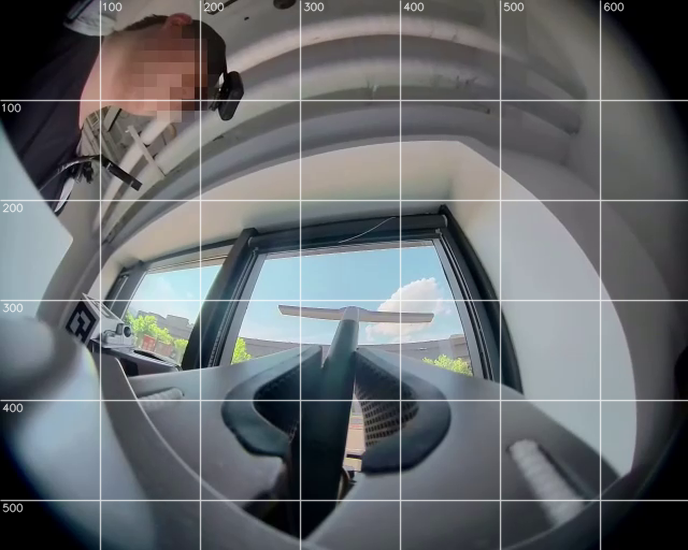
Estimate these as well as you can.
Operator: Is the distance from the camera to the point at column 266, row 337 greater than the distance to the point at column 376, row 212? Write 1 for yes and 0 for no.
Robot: 0
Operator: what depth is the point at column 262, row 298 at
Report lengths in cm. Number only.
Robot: 64.4
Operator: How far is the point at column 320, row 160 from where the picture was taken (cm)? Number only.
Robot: 46.8
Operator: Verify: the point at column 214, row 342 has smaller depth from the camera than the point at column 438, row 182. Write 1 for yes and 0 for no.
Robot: 1
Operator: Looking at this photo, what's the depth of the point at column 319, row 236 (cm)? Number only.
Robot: 60.4
